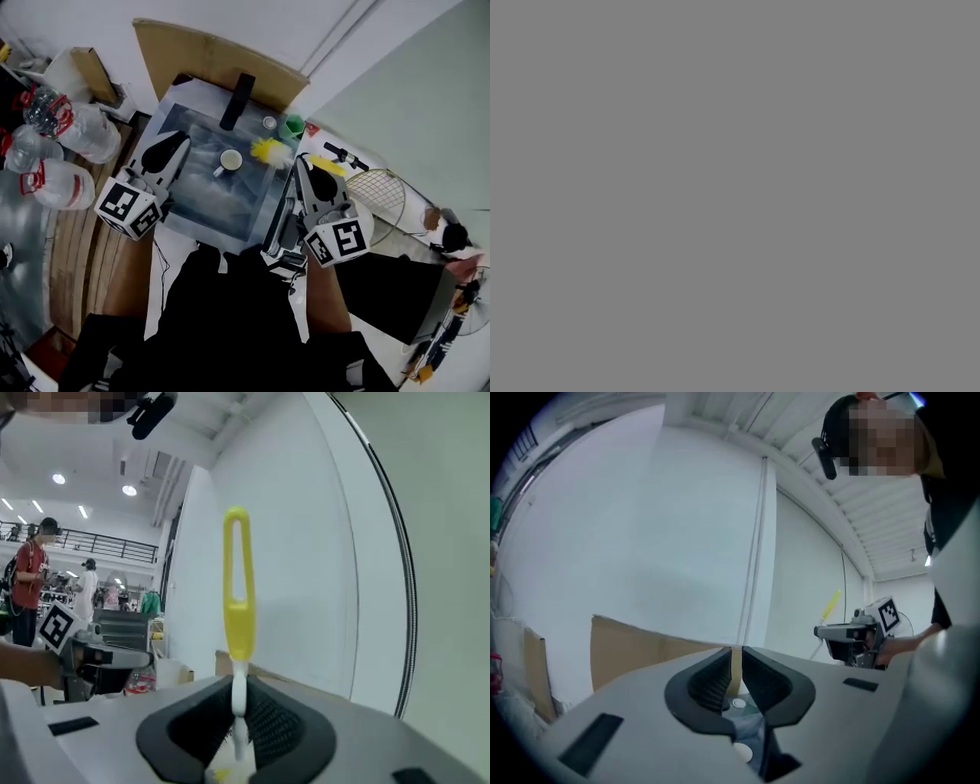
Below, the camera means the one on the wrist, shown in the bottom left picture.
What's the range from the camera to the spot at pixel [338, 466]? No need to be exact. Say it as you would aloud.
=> three hundred thirty-six millimetres
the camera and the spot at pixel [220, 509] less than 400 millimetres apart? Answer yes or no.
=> no
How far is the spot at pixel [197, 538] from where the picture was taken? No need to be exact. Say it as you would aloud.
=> one thousand three hundred eleven millimetres
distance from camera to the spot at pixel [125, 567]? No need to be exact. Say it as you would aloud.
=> four thousand five hundred thirteen millimetres
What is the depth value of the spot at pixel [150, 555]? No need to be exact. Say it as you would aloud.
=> four thousand nine hundred forty-nine millimetres
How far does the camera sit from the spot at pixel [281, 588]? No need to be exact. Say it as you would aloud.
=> four hundred eighty-two millimetres
